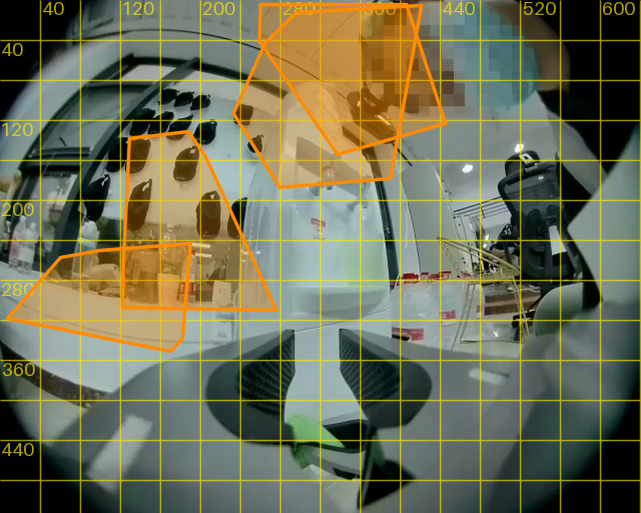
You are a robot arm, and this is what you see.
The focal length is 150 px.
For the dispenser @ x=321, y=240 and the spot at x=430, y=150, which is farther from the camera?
spot at x=430, y=150
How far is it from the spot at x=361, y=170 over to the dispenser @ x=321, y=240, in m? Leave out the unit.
0.25
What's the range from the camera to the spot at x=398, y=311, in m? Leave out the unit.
0.68
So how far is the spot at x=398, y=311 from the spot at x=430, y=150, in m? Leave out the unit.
3.37
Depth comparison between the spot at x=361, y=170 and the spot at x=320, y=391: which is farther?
spot at x=361, y=170
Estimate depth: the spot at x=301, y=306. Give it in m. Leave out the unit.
0.19
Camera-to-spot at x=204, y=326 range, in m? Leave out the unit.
0.36
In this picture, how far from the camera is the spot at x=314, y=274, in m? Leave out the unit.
0.25
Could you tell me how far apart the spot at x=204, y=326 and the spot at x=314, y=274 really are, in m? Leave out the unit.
0.39
